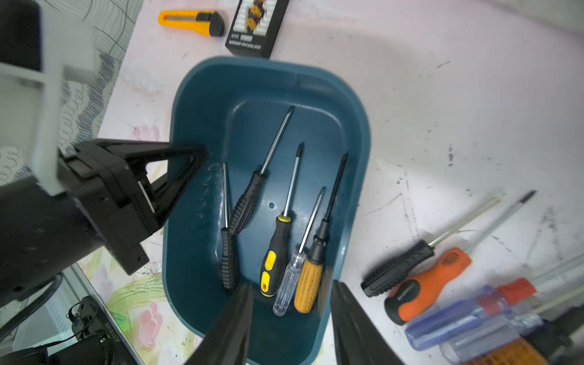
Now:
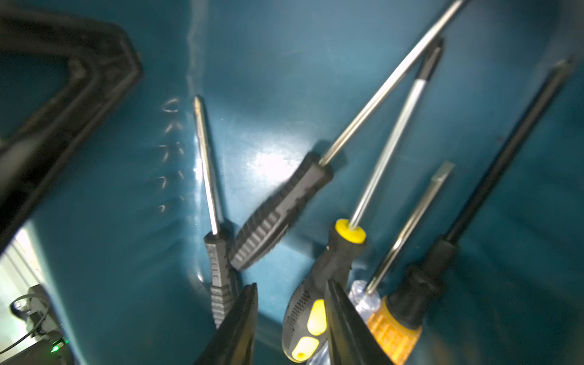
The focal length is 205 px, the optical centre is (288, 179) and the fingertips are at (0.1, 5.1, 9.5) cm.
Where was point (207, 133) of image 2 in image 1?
[227, 178]
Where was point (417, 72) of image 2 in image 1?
[296, 154]
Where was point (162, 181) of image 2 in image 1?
[203, 202]
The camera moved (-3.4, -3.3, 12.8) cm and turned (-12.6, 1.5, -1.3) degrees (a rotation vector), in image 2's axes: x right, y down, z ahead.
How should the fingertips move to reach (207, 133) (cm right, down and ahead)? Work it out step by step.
Same point in image 1: (227, 178)
Lens distortion: small, but non-square pixels can throw off triangulation
Estimated depth ~ 10.9 cm
Right of the camera = (x - centre x) * depth / focal length = (207 - 288) * 10.9 / 205 = -4.3 cm
Down from the camera = (y - centre y) * depth / focal length = (133 - 179) * 10.9 / 205 = -2.4 cm
From the fingertips = (right, down, depth) - fingertips = (-4.3, -2.4, 10.9) - (0.1, 5.1, 9.5) = (-4.4, -7.5, 1.4) cm
If I closed now, would that point be between the fingertips? no
